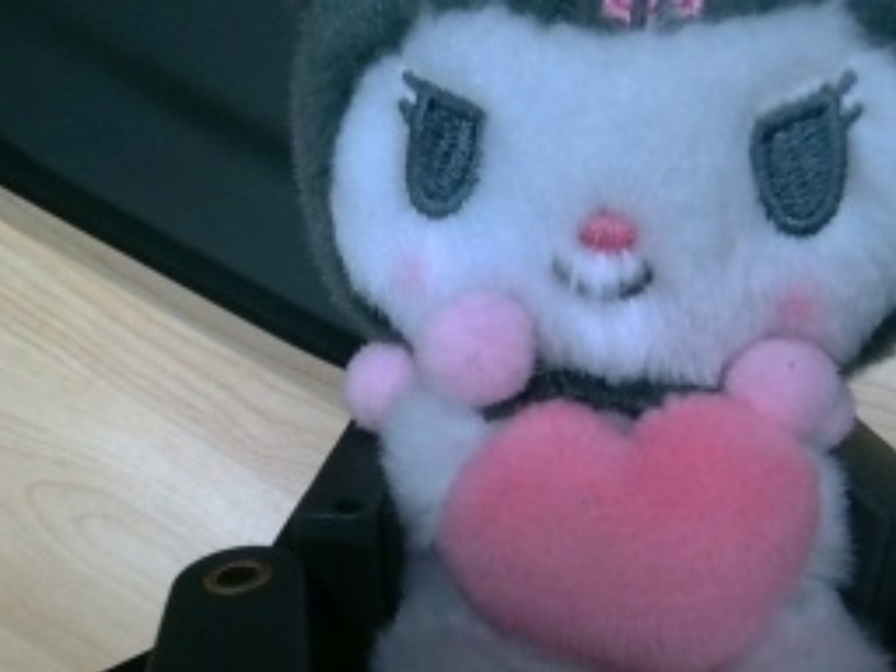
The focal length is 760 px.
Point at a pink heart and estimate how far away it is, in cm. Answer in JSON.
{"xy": [624, 540], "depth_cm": 6.8}
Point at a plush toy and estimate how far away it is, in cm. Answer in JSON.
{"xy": [656, 197], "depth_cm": 7.0}
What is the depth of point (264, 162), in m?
0.258
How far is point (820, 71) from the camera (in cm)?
6.7
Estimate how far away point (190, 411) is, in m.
0.259
